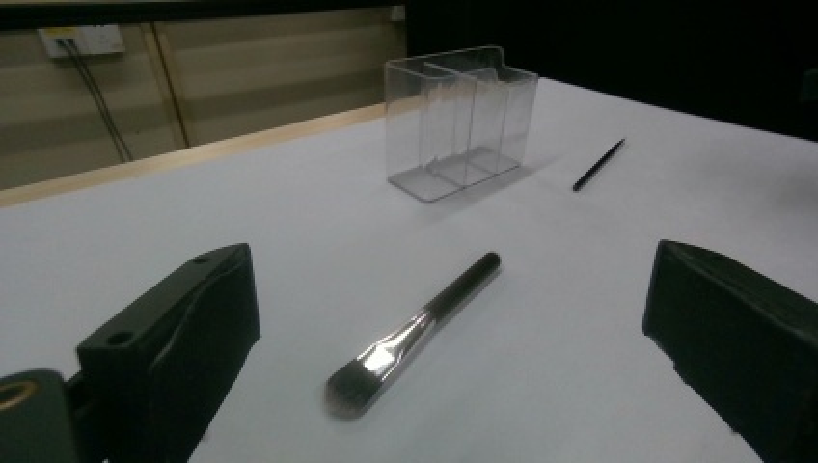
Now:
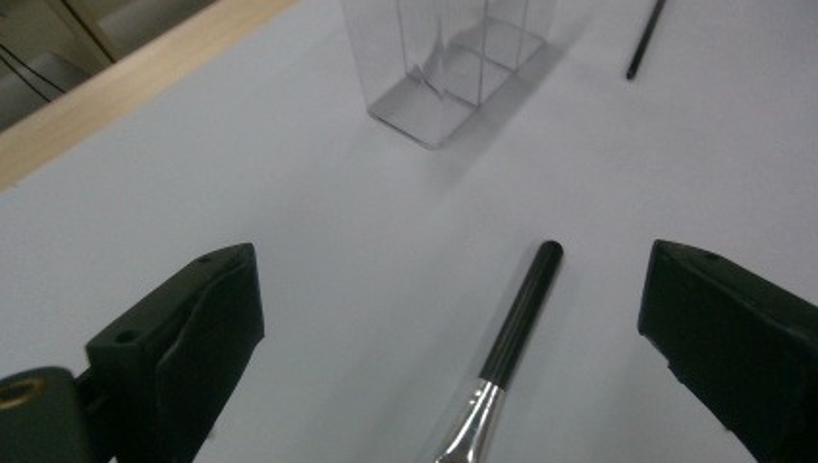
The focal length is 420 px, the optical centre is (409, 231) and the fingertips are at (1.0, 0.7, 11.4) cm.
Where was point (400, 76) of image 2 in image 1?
[415, 165]
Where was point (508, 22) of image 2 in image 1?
[495, 151]
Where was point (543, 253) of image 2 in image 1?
[484, 257]
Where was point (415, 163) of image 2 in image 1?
[413, 210]
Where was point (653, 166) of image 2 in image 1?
[581, 235]
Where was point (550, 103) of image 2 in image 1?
[517, 194]
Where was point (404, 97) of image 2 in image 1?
[414, 175]
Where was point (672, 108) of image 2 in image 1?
[602, 209]
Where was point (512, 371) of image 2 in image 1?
[445, 315]
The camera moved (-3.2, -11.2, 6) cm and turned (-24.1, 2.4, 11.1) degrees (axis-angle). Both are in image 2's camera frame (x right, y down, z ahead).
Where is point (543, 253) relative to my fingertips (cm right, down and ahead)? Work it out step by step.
In image 1: (484, 257)
Lens distortion: small
With the camera's turn undone = (484, 257) rotated by (24.1, -2.4, -11.1) degrees = (456, 60)
Disparity in y = 60 - 253 = -193 px
Pixels from centre = 60 - 231 = -171 px
Depth = (focal length * move down - pixels from centre * move ahead) / disparity = (420 * (-11.2) - (-171) * 6) / (-193) = (-4704 - (-1026)) / (-193) = -3678 / (-193) = 19.1 cm
Right of the camera = (x - centre x) * depth / focal length = (543 - 409) * 19.1 / 420 = 6.1 cm
Down from the camera = (y - centre y) * depth / focal length = (253 - 231) * 19.1 / 420 = 1.0 cm
From the fingertips = (right, down, depth) - fingertips = (6.1, 1.0, 19.1) - (1.0, 0.7, 11.4) = (5.1, 0.3, 7.7) cm
If I closed now, would that point be between the fingertips? no
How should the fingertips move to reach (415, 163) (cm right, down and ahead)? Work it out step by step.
In image 1: (413, 210)
Lens distortion: small
With the camera's turn undone = (413, 210) rotated by (24.1, -2.4, -11.1) degrees = (371, 20)
Disparity in y = 20 - 163 = -143 px
Pixels from centre = 20 - 231 = -211 px
Depth = (focal length * move down - pixels from centre * move ahead) / disparity = (420 * (-11.2) - (-211) * 6) / (-143) = (-4704 - (-1266)) / (-143) = -3438 / (-143) = 24.0 cm
Right of the camera = (x - centre x) * depth / focal length = (415 - 409) * 24.0 / 420 = 0.3 cm
Down from the camera = (y - centre y) * depth / focal length = (163 - 231) * 24.0 / 420 = -3.9 cm
From the fingertips = (right, down, depth) - fingertips = (0.3, -3.9, 24.0) - (1.0, 0.7, 11.4) = (-0.7, -4.6, 12.6) cm
If I closed now, would that point be between the fingertips? no
